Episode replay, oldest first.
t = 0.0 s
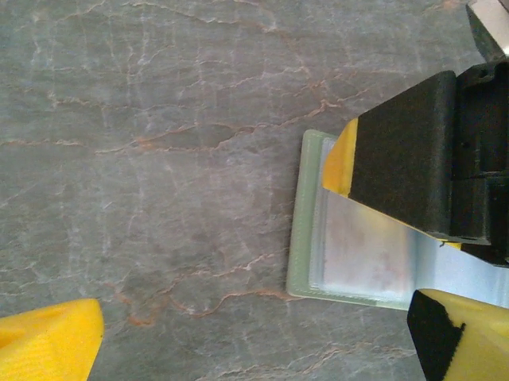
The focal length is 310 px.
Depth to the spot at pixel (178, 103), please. 19.9 cm
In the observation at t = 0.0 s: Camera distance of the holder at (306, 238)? 18.8 cm
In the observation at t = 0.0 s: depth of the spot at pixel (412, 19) 24.5 cm
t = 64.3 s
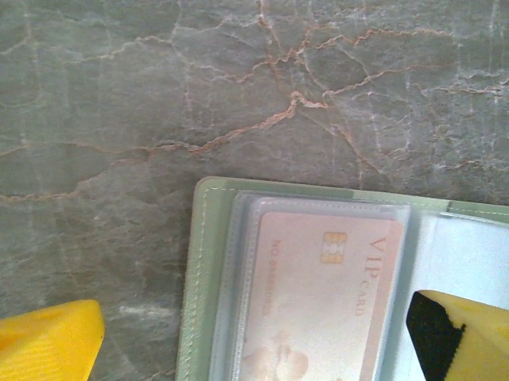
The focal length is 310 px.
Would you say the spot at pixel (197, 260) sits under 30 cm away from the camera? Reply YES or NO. YES
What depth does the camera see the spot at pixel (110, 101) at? 10.0 cm
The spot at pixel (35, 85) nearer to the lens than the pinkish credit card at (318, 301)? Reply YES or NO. YES
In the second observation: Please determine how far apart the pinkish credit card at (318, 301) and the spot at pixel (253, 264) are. 3.0 cm
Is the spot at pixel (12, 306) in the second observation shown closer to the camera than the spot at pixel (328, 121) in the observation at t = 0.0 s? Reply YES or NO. YES
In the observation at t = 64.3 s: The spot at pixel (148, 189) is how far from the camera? 10.6 cm
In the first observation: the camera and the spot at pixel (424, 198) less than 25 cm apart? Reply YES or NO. YES
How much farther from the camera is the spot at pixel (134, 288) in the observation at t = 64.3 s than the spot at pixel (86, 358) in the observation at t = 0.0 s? 2.2 cm
